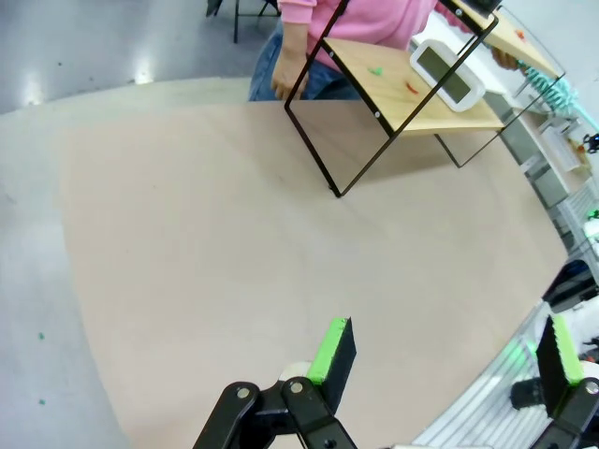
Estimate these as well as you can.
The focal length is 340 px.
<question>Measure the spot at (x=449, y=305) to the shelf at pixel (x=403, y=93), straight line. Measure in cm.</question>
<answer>Just about 42.0 cm.</answer>
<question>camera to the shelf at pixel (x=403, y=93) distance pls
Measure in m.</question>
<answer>0.446 m from the camera.</answer>
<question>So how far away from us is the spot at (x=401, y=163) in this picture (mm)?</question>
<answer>About 786 mm from the camera.</answer>
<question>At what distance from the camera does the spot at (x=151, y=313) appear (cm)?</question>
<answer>35.3 cm or so.</answer>
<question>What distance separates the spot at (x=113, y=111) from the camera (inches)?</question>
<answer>That's 51.3 in.</answer>
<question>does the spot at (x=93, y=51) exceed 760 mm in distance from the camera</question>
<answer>Yes.</answer>
